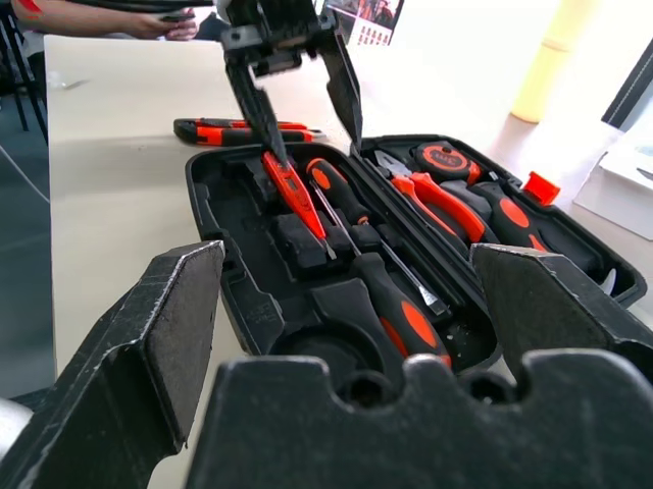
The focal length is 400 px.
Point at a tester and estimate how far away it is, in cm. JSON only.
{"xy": [290, 188], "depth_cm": 29.9}
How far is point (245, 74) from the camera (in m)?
0.276
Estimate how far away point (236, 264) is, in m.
0.243
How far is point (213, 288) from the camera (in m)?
0.095
